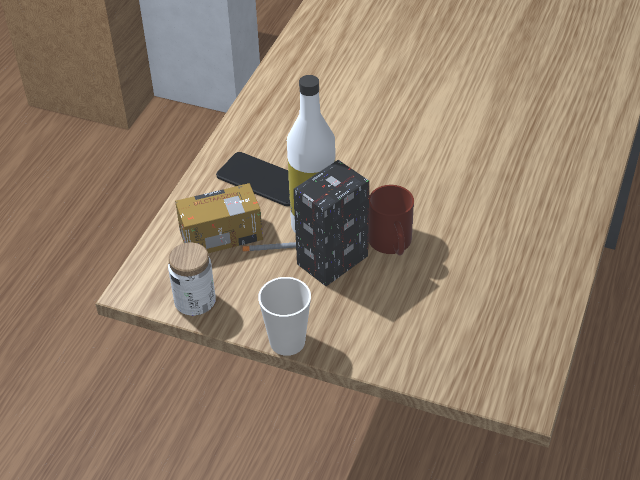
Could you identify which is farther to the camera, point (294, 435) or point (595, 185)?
point (294, 435)

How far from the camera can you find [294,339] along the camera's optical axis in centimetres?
163.5

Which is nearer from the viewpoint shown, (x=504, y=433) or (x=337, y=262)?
(x=504, y=433)

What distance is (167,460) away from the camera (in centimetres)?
244.4

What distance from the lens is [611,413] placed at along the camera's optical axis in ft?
8.23

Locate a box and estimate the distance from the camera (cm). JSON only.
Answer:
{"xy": [220, 218], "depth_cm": 177.0}

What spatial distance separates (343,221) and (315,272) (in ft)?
0.38

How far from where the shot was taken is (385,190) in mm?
1800

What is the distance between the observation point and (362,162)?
1.97m

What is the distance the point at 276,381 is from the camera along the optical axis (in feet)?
8.50

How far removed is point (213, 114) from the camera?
328.1cm

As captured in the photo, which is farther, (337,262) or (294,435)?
(294,435)

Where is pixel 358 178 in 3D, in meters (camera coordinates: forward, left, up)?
(1.687, -0.059, 0.094)

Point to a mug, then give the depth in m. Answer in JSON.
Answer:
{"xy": [390, 227], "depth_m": 1.764}

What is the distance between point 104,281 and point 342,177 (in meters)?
1.29

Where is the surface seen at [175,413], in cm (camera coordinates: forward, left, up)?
(253.1, 33.2, -39.9)

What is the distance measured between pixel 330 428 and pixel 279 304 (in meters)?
0.90

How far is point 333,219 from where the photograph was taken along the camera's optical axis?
1.67 meters

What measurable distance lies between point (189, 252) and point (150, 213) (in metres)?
1.35
